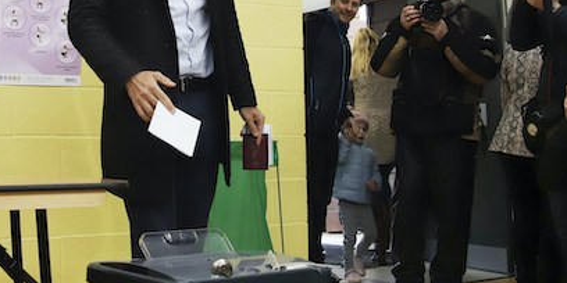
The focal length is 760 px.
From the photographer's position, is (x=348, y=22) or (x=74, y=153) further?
(x=348, y=22)

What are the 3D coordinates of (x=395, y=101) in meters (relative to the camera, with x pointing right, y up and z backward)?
(0.51, 0.18, -3.52)

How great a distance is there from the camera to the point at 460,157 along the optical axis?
11.1ft

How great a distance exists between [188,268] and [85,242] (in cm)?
152

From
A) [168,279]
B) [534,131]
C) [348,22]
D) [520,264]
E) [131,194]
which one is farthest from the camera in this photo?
[348,22]

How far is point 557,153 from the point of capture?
2394 millimetres

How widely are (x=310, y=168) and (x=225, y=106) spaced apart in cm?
191

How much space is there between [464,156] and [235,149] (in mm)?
1079

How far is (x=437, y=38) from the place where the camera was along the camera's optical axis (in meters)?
3.33

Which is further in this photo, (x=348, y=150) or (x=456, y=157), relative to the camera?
(x=348, y=150)

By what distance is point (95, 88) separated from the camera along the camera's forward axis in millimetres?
2874

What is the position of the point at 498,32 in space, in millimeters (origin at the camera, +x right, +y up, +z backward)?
(1120, 574, -4069)

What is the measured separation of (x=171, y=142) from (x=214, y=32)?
0.39 metres

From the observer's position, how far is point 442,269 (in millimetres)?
3386

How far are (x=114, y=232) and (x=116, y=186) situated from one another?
1457 mm

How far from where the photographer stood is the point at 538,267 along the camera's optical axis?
3168mm

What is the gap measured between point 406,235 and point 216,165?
5.68 ft

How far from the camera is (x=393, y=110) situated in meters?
3.52

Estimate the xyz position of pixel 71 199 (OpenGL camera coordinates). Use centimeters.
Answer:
(-40, -11, -144)

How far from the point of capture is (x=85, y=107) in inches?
112

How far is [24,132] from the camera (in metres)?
2.74

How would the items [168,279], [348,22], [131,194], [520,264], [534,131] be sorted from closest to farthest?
1. [168,279]
2. [131,194]
3. [534,131]
4. [520,264]
5. [348,22]
